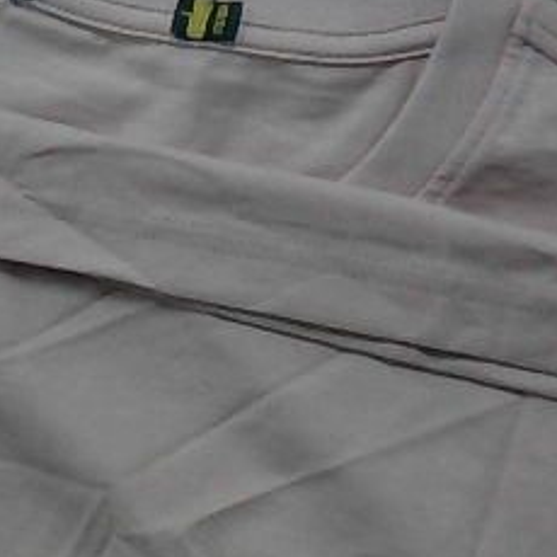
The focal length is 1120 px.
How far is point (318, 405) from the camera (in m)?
0.280
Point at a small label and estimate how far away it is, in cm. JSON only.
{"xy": [202, 20], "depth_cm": 29.0}
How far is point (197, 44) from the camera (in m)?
0.290
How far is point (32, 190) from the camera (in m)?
0.294
